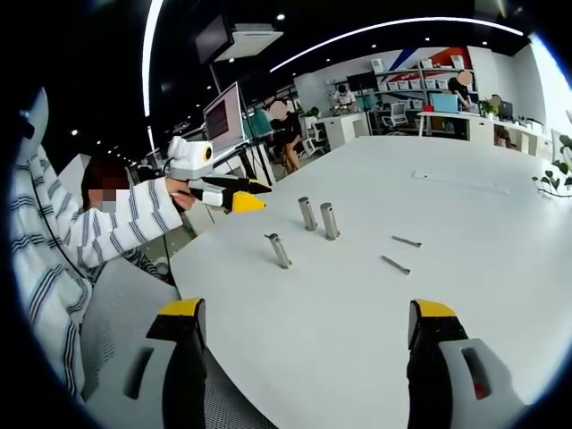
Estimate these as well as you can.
What distance separates the pinned pin at pixel (x=279, y=251) from the camera? [meters] Reply in plain English.
It's about 0.282 m away.
the depth at the spot at pixel (x=402, y=302)? [meters] Reply in plain English.
Estimated at 0.186 m.
Who is nearer to the camera, the spot at pixel (x=310, y=345) or the spot at pixel (x=399, y=71)? Reply in plain English.
It's the spot at pixel (x=310, y=345).
Okay, the spot at pixel (x=400, y=71) versus the spot at pixel (x=378, y=255): which one's closer to the camera? Reply in plain English.
Pretty sure it's the spot at pixel (x=378, y=255).
